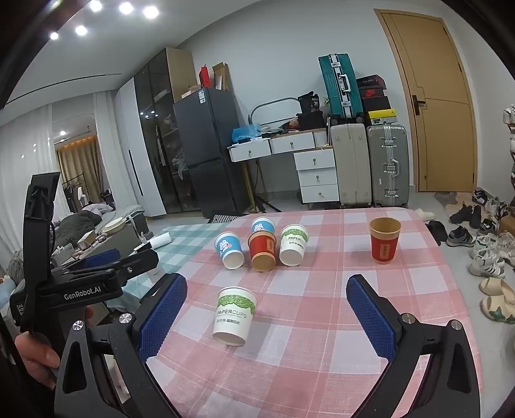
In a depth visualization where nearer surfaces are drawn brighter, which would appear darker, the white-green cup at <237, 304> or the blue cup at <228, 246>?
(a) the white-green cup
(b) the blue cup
(b) the blue cup
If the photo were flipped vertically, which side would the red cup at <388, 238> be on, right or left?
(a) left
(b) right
(b) right
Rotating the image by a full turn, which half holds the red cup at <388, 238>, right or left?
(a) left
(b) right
(b) right
